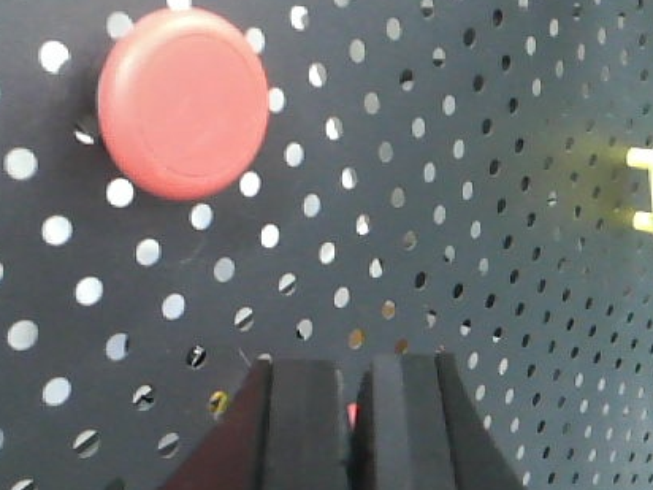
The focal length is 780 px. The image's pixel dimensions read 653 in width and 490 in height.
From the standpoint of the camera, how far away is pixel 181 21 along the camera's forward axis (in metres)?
0.16

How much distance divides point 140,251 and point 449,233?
116 mm

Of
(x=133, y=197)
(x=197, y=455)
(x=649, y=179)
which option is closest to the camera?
(x=197, y=455)

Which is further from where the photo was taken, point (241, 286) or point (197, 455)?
point (241, 286)

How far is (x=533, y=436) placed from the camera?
0.33 metres

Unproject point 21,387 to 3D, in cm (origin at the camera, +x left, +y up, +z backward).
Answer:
(6.6, -3.1, -17.5)

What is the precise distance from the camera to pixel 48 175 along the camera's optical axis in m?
0.17

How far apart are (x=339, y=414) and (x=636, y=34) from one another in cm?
28.7

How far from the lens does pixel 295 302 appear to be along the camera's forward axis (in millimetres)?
224

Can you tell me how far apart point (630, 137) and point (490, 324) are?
116 mm

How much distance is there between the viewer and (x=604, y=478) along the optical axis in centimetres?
38.9

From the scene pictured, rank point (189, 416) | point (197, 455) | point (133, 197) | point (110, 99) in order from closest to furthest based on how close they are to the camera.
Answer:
1. point (197, 455)
2. point (110, 99)
3. point (133, 197)
4. point (189, 416)

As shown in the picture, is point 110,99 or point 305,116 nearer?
point 110,99

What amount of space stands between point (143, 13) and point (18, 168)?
4.4 cm

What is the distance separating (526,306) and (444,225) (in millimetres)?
69

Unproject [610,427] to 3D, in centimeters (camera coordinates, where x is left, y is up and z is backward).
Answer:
(-13.8, -8.9, -38.2)

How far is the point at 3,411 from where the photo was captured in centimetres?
17.4

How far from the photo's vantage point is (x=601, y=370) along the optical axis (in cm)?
36.3

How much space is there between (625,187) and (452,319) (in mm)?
124

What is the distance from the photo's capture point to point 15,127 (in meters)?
0.16

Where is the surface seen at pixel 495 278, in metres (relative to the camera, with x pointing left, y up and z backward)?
(-0.063, -0.012, -0.290)

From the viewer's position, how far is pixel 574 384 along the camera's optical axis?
1.145ft

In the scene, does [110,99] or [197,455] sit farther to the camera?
[110,99]
